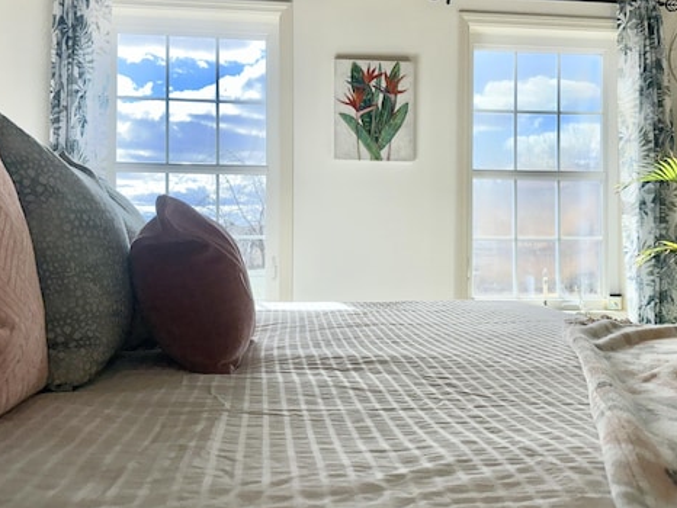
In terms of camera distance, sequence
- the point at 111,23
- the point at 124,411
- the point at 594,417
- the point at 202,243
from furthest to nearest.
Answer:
the point at 111,23
the point at 202,243
the point at 124,411
the point at 594,417

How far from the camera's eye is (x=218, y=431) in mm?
812

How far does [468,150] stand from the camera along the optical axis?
139 inches

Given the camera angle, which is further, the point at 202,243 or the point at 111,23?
the point at 111,23

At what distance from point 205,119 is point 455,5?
161 cm

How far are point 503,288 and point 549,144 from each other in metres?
0.95

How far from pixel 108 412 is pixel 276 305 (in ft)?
4.83

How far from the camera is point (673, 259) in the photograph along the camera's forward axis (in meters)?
3.43

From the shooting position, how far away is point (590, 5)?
3.55 m

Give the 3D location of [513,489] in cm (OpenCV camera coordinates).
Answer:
(18, 24, 61)

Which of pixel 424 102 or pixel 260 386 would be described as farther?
pixel 424 102

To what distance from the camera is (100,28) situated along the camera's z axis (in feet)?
10.7

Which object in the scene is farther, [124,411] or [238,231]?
[238,231]

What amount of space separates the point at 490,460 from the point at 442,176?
2948 millimetres

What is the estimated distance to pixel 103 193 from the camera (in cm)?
133

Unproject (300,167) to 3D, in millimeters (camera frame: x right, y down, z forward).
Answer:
(-216, -493, 3458)

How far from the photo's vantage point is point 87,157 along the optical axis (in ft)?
10.5

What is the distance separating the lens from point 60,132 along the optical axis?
3.19 metres

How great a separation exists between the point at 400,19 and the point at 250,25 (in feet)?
2.83

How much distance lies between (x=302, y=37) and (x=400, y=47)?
0.56 meters

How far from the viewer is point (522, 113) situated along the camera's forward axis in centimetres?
367

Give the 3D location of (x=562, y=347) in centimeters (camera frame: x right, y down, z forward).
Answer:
(52, 22, 139)

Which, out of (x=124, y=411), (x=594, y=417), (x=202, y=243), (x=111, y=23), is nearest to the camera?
(x=594, y=417)
